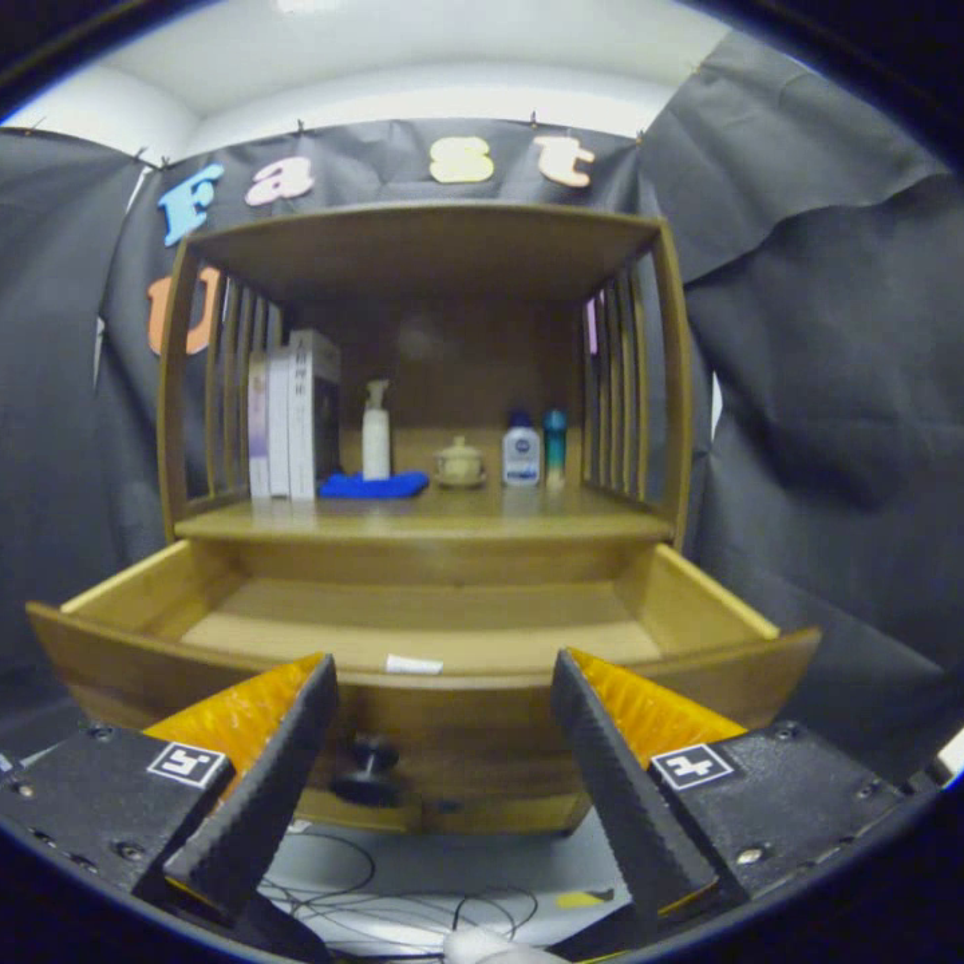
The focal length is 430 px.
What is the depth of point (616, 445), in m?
0.57
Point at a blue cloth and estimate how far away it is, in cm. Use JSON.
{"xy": [344, 486], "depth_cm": 59.0}
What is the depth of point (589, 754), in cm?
9.1
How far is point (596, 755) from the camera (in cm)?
8.7
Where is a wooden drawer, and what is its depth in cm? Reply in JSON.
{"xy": [232, 604], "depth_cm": 44.8}
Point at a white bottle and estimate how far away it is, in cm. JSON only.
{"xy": [374, 430], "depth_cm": 67.3}
